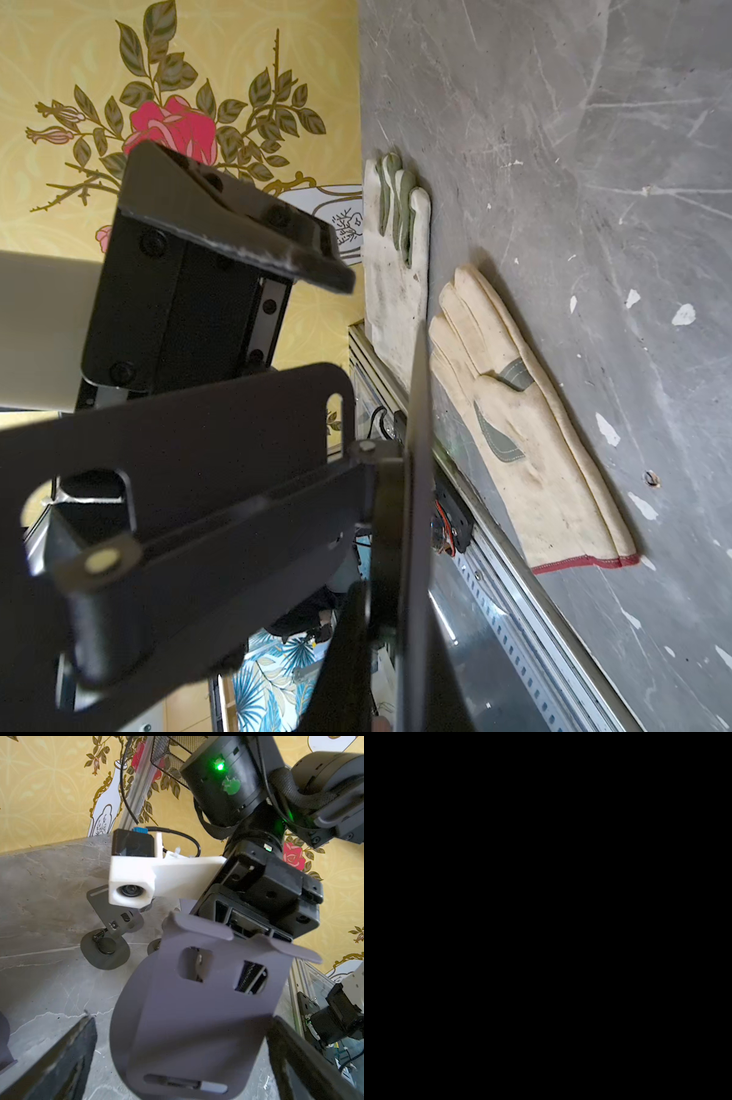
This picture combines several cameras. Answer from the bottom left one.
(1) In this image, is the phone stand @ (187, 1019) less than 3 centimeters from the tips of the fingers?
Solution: Yes.
